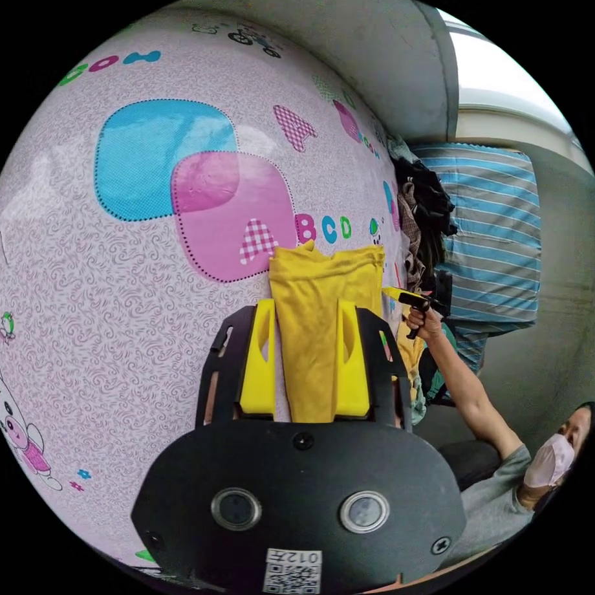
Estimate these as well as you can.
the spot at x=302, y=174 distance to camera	26.4 cm
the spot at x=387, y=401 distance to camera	6.1 cm
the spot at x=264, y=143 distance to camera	20.2 cm
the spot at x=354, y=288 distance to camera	36.7 cm
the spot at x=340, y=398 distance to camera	6.3 cm
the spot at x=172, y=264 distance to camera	14.0 cm
